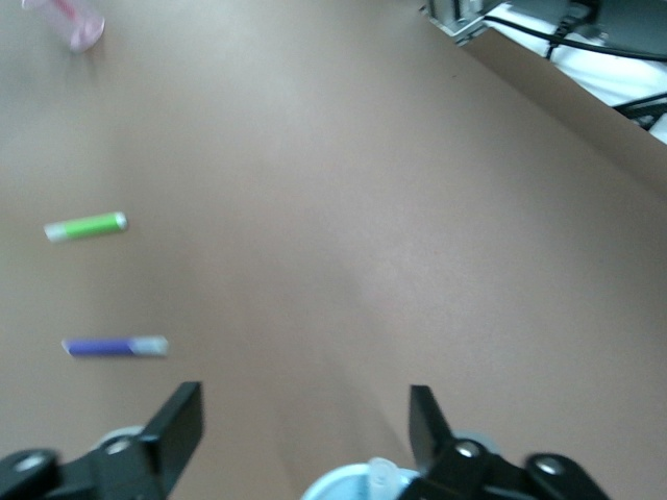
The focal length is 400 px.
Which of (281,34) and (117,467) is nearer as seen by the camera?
(117,467)

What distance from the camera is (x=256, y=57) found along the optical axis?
1.848ft

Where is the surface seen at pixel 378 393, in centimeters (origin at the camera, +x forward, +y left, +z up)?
(32.0, -3.4, -11.3)

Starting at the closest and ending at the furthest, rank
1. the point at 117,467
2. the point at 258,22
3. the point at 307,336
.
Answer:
the point at 117,467
the point at 307,336
the point at 258,22

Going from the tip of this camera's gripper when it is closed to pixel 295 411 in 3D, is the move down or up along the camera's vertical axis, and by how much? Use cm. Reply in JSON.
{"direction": "down", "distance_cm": 7.4}

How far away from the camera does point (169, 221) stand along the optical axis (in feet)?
1.58

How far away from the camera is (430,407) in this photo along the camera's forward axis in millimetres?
130

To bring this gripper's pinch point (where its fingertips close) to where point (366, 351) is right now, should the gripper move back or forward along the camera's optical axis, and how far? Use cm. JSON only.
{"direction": "forward", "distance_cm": 17.4}

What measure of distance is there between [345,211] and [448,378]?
18.4 centimetres

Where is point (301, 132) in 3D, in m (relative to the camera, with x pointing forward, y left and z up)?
(0.472, 0.040, 0.139)

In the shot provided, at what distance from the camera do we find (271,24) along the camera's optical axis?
58.6cm

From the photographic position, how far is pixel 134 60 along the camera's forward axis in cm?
66.9

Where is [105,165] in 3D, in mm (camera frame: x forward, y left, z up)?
(572, 329, 124)

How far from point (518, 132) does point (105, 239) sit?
0.49 meters

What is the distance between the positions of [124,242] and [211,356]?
209 millimetres

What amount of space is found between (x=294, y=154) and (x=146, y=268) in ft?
0.70

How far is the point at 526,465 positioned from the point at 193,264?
39.9 cm

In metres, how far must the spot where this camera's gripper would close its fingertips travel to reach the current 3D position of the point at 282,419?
0.19

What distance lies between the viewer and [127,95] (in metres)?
0.63

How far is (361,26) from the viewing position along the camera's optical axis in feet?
1.70

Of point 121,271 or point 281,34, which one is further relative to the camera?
point 281,34

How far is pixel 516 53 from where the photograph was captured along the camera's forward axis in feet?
1.37

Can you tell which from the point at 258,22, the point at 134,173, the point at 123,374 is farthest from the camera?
the point at 258,22

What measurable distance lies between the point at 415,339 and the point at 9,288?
53.5cm

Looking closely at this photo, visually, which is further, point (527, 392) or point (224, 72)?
point (224, 72)

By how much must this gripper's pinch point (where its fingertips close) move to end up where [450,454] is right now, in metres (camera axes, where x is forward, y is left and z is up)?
(-0.058, -0.041, 0.006)

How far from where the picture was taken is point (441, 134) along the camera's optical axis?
1.330 feet
